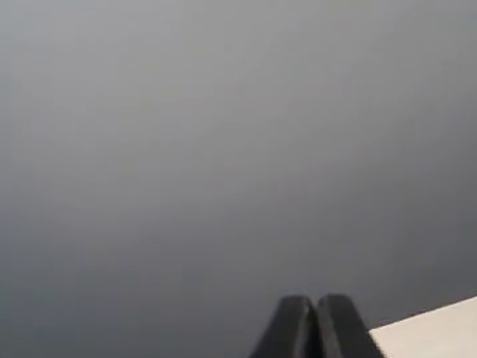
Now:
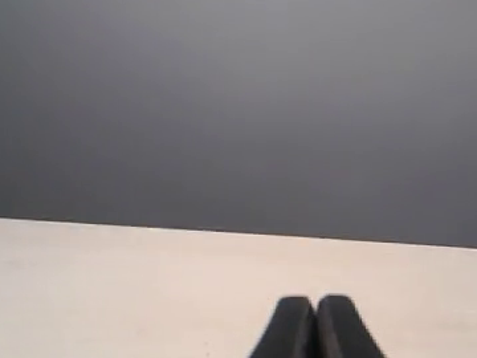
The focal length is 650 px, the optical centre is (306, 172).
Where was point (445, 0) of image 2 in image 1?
[291, 63]
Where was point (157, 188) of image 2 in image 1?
[54, 345]
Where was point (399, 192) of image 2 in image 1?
[309, 259]
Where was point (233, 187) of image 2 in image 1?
[137, 314]
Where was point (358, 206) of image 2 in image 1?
[273, 286]
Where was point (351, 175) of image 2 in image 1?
[256, 259]
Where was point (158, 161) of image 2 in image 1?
[46, 317]
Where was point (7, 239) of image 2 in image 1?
out of view
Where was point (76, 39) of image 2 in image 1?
out of view
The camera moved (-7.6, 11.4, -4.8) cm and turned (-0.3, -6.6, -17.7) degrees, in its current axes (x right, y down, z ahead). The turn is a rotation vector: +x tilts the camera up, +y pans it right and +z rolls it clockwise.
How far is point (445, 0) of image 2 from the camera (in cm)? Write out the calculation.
Match in image 1: (291, 63)
Lens distortion: small
Without the rotation = (291, 63) rotated by (0.3, 6.6, 17.7) degrees = (400, 71)
Parallax in y = 71 - 0 = 71 px
Pixels from centre = 71 - 172 = -101 px
Depth = (focal length * move down - pixels from centre * move ahead) / parallax = (650 * 11.4 - (-101) * (-4.8)) / 71 = (7410 - 484.8) / 71 = 6925.2 / 71 = 97.5 cm
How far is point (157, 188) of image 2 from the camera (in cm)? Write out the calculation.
Match in image 1: (54, 345)
Lens distortion: small
Without the rotation = (54, 345) rotated by (0.3, 6.6, 17.7) degrees = (98, 264)
Parallax in y = 264 - 188 = 76 px
Pixels from centre = 264 - 172 = 92 px
Depth = (focal length * move down - pixels from centre * move ahead) / parallax = (650 * 11.4 - 92 * (-4.8)) / 76 = (7410 - (-441.6)) / 76 = 7851.6 / 76 = 103.3 cm
